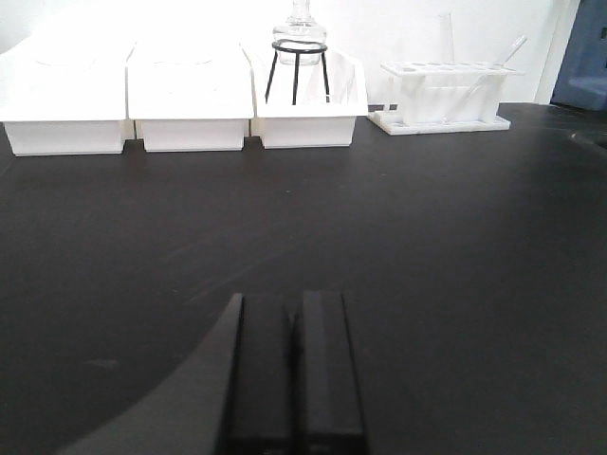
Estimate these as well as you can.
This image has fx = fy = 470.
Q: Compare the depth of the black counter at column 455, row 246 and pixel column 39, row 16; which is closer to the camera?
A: black counter at column 455, row 246
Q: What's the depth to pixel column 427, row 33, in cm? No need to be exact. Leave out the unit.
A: 84
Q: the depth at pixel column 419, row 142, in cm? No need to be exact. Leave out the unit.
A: 71
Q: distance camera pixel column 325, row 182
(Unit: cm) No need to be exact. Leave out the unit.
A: 57
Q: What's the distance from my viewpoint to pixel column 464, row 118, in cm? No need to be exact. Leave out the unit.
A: 78
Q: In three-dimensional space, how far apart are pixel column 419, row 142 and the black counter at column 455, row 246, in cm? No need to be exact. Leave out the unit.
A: 29
